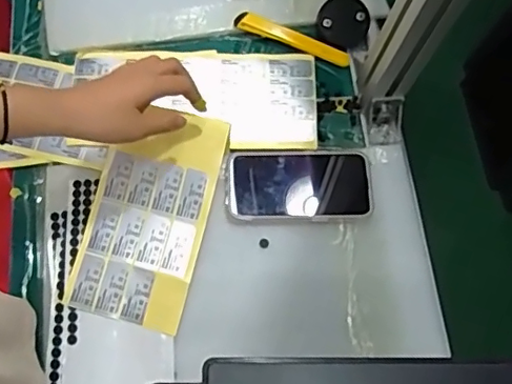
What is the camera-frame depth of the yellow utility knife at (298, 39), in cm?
69.3
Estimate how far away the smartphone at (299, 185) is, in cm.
63.0
